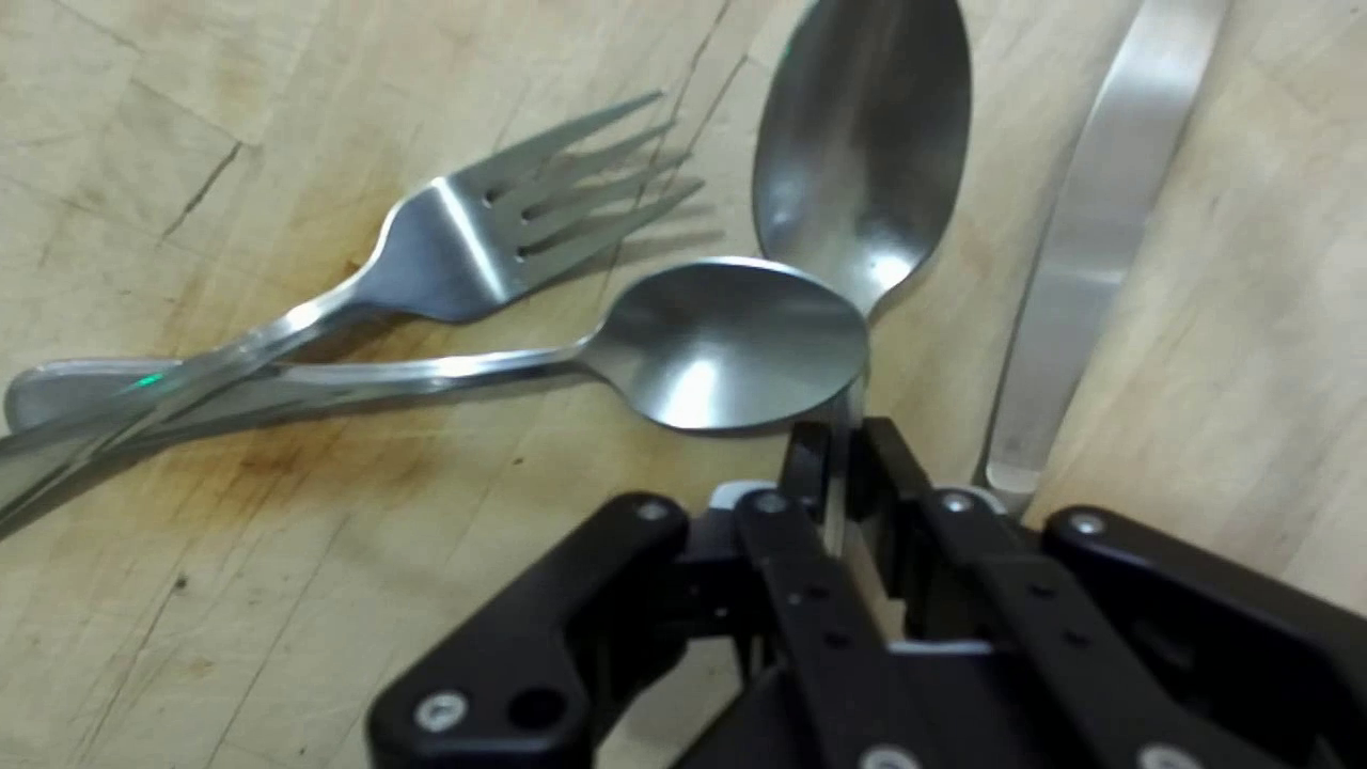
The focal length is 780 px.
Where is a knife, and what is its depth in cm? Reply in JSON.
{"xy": [1100, 236], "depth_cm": 17.6}
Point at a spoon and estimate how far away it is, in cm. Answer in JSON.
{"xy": [862, 138], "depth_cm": 16.0}
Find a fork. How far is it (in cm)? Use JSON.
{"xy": [459, 257], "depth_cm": 15.0}
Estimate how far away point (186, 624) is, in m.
0.169
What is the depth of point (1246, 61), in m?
0.172
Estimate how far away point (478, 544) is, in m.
0.174
